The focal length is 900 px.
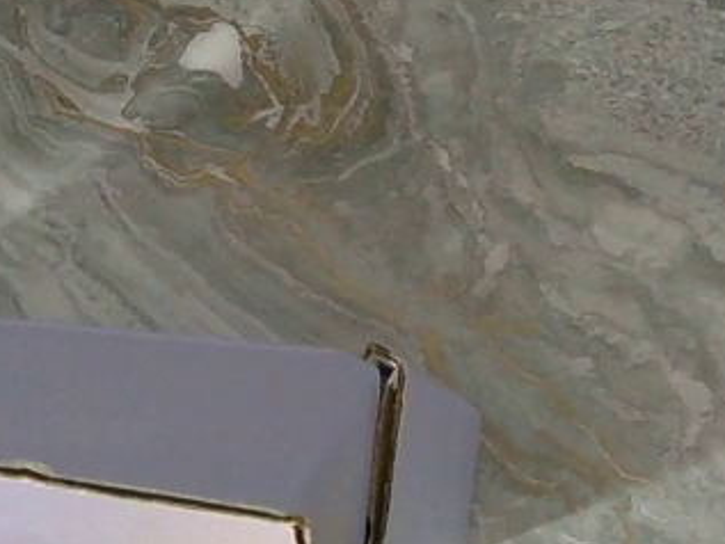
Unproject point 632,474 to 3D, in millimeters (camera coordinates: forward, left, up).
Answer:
(230, -69, -52)

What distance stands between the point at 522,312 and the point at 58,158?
149mm

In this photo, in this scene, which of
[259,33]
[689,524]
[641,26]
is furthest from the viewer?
[259,33]

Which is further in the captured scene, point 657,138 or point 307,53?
point 307,53

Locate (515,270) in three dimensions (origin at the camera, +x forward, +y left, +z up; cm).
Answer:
(24.3, -4.1, 0.0)

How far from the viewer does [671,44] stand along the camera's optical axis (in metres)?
0.245

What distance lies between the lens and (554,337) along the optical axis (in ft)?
0.783

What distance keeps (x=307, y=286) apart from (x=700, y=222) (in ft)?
0.349

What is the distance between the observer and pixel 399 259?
0.819ft

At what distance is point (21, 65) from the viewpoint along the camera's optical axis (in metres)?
0.282

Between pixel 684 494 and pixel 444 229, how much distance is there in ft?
0.302

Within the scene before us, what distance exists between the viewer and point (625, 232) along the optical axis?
240 millimetres

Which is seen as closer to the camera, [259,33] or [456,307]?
[456,307]

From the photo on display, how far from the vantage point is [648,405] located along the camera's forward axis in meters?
0.232

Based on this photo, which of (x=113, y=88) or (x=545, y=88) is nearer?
(x=545, y=88)

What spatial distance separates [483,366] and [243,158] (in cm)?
9.2

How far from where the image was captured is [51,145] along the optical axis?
0.904ft

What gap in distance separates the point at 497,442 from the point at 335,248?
7.0cm

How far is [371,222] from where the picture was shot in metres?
0.253

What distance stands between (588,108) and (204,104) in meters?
0.111

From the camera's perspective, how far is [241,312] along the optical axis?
25.6cm

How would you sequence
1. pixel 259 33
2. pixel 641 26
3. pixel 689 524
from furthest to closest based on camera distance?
1. pixel 259 33
2. pixel 641 26
3. pixel 689 524

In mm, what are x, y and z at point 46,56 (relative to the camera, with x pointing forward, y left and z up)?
(281, 101, 69)
